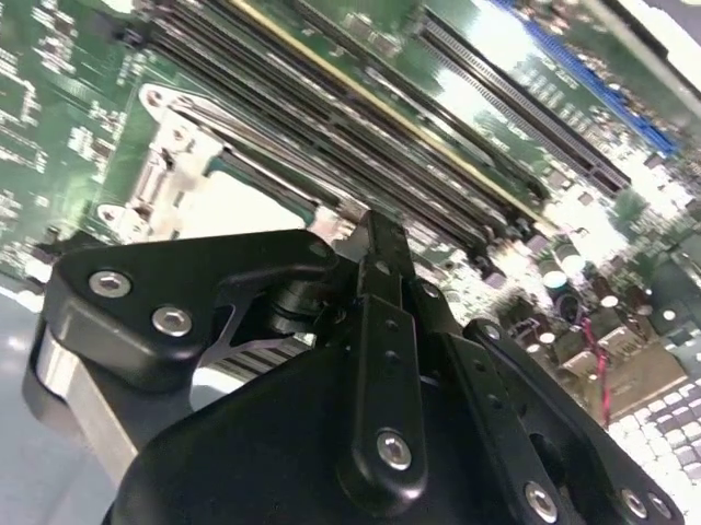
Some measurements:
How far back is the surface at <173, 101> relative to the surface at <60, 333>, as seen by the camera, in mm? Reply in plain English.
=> Behind the surface at <60, 333>, at a greater camera distance, sits the surface at <173, 101>, by 78 mm.
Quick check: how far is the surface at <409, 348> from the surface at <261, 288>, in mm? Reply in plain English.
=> The straight-line distance between the surface at <409, 348> and the surface at <261, 288> is 35 mm.
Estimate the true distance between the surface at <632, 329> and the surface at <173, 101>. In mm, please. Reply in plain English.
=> A string stretched from the surface at <632, 329> to the surface at <173, 101> would measure 198 mm.
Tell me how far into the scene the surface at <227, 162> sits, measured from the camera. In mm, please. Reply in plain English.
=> The surface at <227, 162> lies at roughly 154 mm from the camera.
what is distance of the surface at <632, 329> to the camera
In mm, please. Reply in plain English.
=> The range from the camera to the surface at <632, 329> is 178 mm.
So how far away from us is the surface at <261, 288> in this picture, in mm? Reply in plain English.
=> The distance from the camera to the surface at <261, 288> is 97 mm.
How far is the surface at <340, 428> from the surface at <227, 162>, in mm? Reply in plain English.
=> The direct distance between the surface at <340, 428> and the surface at <227, 162> works out to 114 mm.
